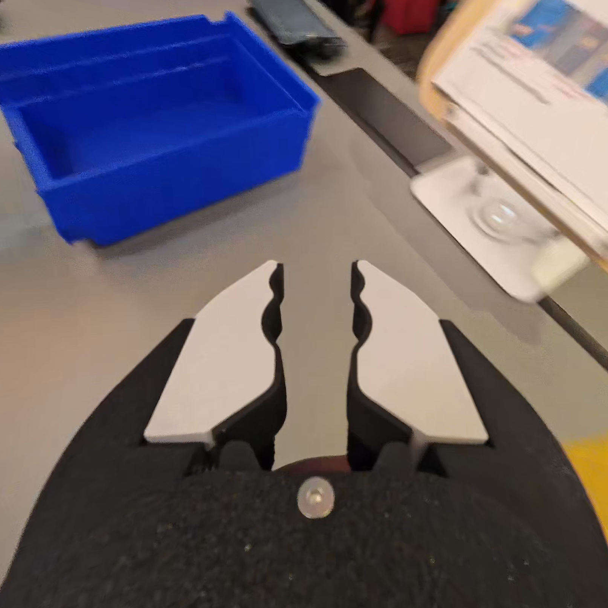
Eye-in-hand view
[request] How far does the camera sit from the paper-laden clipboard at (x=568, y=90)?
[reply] It's roughly 24.0 centimetres from the lens.
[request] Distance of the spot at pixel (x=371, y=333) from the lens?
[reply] 8.8 centimetres or so.
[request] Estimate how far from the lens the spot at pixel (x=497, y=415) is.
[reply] The spot at pixel (x=497, y=415) sits about 6.6 centimetres away.
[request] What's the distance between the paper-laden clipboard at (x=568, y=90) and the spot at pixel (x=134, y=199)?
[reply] Roughly 40.8 centimetres in a straight line.
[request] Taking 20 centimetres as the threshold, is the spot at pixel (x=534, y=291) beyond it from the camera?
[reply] yes
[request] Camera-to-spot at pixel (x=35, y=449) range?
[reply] 26.3 centimetres, roughly.
